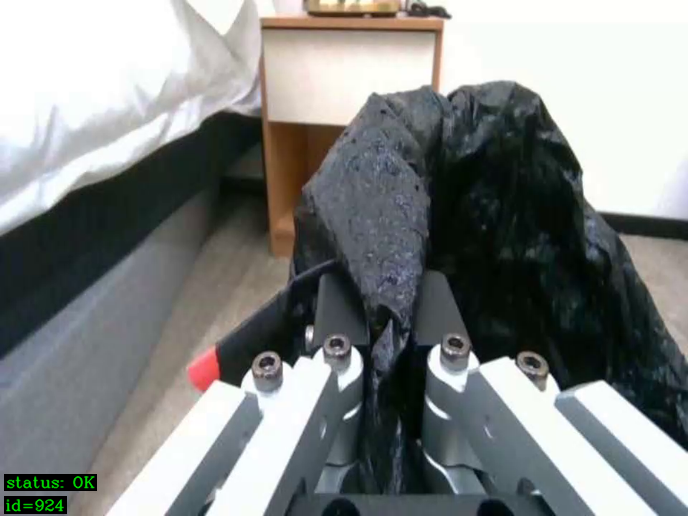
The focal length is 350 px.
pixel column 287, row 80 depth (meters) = 0.777
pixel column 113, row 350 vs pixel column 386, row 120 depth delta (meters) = 0.413
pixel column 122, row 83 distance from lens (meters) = 0.440
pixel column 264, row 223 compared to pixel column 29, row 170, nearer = pixel column 29, row 170
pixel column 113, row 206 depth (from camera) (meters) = 0.514
